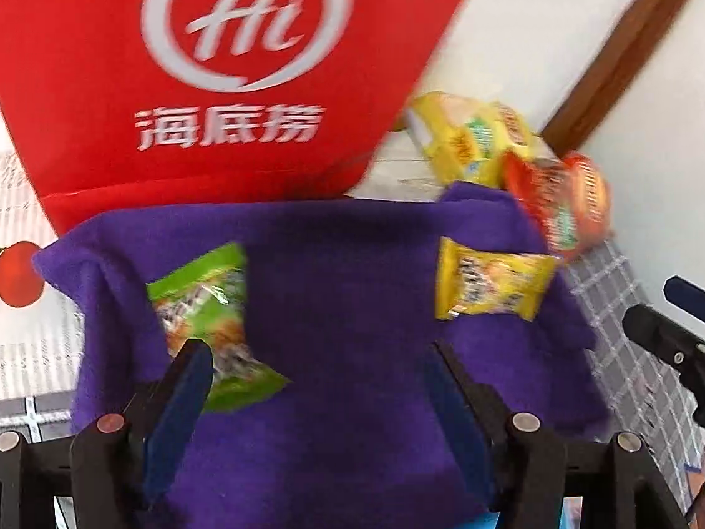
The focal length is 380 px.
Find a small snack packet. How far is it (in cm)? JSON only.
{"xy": [198, 302], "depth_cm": 16.9}
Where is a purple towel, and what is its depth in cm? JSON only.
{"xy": [336, 474], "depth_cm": 18.7}
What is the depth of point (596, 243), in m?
0.36
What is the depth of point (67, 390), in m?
0.17
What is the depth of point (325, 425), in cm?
20.2
